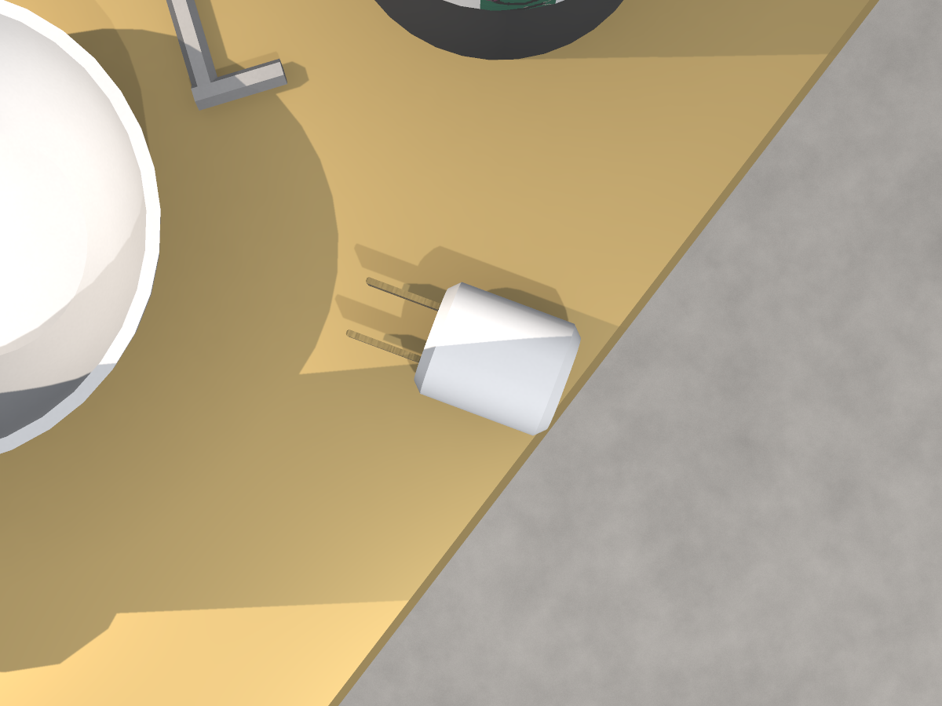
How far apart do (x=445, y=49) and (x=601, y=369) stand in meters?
0.797

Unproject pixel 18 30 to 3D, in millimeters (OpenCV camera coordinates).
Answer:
(-98, -69, 288)

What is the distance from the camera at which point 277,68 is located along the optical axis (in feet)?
1.027

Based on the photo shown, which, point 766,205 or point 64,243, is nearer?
point 64,243

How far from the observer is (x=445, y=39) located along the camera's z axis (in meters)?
0.309

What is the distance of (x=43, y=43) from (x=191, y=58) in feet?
0.121

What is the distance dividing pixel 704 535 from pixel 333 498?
82.1 centimetres

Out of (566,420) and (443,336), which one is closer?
(443,336)

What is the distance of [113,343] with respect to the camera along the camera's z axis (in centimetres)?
28.0

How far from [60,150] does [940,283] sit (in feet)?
3.048

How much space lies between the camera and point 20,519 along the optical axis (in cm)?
31.4

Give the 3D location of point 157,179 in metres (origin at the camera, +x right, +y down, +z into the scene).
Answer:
(-0.074, -0.041, 0.318)

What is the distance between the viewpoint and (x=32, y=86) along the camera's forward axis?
0.998ft

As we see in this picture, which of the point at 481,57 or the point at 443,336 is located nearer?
the point at 443,336

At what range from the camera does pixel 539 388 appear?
0.965 ft

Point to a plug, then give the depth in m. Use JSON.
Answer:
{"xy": [491, 356], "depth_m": 0.294}

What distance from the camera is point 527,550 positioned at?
1096 mm

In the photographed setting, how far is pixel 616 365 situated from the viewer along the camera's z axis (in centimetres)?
110.2
